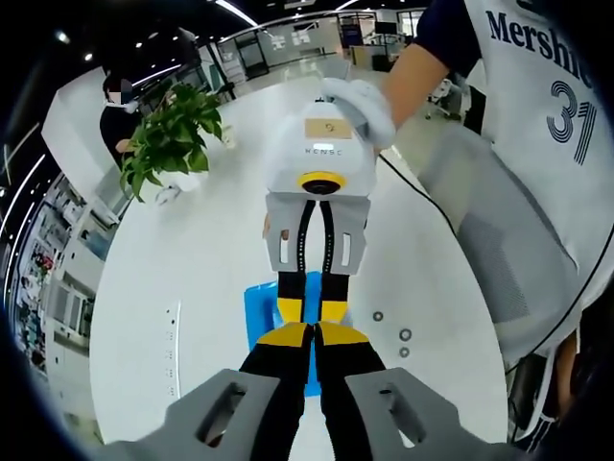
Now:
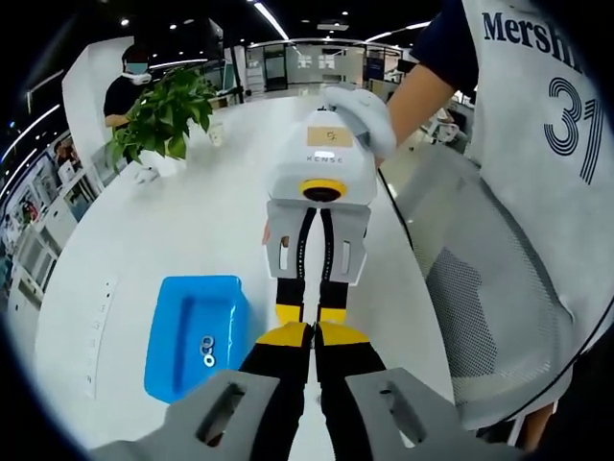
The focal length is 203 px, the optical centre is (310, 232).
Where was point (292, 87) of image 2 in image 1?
[273, 70]
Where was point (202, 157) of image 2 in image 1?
[222, 164]
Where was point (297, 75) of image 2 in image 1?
[275, 57]
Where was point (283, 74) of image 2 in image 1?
[261, 59]
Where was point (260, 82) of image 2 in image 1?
[240, 72]
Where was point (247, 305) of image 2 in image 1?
hidden
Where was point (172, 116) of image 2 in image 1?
[188, 134]
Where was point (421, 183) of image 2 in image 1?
[441, 158]
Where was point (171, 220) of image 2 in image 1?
[216, 233]
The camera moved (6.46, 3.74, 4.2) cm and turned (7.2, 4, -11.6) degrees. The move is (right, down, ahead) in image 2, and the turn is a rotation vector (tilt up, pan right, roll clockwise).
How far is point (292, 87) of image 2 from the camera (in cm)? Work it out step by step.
In image 1: (273, 70)
Lens distortion: too large to triangulate
Estimated depth ≈ 534.6 cm
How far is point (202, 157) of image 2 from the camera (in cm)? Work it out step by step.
In image 1: (222, 164)
Lens distortion: too large to triangulate
Estimated depth ≈ 60.9 cm
